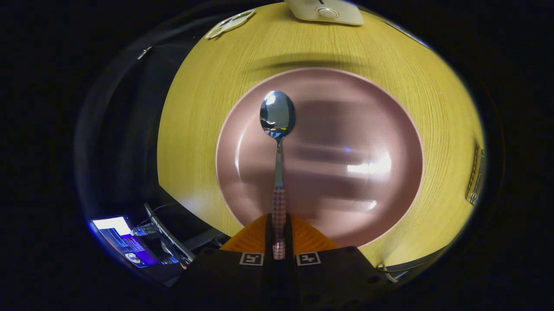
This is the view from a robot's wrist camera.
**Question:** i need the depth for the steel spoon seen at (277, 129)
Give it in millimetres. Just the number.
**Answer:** 144

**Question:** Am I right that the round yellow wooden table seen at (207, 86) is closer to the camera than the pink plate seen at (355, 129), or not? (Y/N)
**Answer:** N.

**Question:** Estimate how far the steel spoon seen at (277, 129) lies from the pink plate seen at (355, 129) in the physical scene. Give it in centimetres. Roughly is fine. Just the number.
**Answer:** 8

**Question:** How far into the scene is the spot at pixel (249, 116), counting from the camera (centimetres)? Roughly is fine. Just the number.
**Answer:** 15

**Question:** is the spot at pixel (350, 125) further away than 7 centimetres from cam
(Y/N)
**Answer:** Y.

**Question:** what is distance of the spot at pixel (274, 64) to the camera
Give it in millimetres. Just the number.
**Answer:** 145

